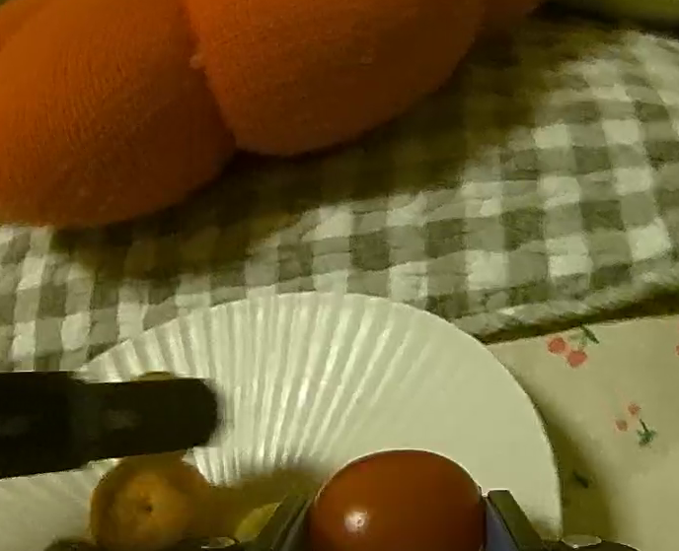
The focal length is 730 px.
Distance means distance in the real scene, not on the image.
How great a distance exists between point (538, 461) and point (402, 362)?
67 mm

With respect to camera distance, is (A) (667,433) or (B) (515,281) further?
(B) (515,281)

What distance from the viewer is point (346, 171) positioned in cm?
32.0

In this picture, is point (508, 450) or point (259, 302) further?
point (259, 302)

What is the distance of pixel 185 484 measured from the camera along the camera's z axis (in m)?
0.22

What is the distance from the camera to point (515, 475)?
0.598 feet

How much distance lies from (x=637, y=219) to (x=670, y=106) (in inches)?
3.22

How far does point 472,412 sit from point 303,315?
0.08 meters

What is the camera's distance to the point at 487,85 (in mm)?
344

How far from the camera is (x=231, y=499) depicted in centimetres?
22.6

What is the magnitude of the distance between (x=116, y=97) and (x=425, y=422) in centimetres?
17.3

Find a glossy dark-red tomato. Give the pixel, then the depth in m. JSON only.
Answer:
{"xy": [396, 531], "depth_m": 0.121}

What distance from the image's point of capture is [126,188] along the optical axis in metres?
0.30

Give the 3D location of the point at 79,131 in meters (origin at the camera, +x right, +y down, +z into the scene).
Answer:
(-0.106, -0.059, 0.283)

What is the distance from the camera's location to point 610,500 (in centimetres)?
20.6

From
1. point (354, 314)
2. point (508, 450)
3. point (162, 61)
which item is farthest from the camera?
point (162, 61)

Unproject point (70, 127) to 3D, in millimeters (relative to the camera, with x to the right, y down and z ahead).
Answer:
(-110, -61, 283)

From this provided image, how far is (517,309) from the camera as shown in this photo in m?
0.26
